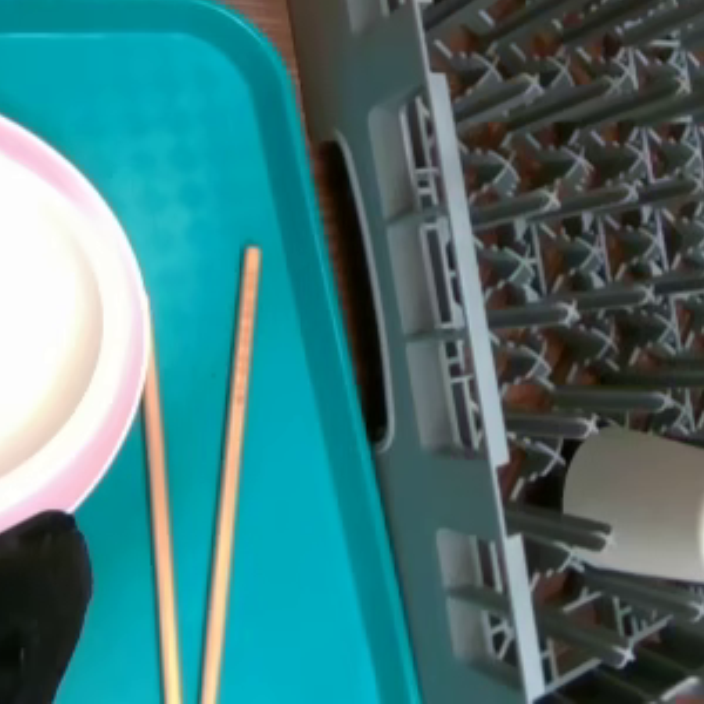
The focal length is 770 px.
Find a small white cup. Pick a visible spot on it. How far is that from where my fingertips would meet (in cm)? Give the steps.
Where the fingertips would meet: pixel (444, 552), depth ≈ 9.5 cm
Small white cup: pixel (681, 501), depth ≈ 35.4 cm
Forward = object depth - fingertip depth = 35.4 - 9.5 = 25.9 cm
Right of the fingertips ≈ 10.8 cm
Down from the fingertips ≈ 6.8 cm
Distance = √(forward² + right² + down²) = √(25.9² + 10.8² + 6.8²) = 28.9 cm
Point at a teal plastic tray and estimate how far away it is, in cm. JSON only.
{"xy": [134, 73], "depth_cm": 33.9}
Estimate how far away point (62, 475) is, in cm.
29.8
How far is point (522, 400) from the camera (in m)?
0.434
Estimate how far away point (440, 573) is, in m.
0.346
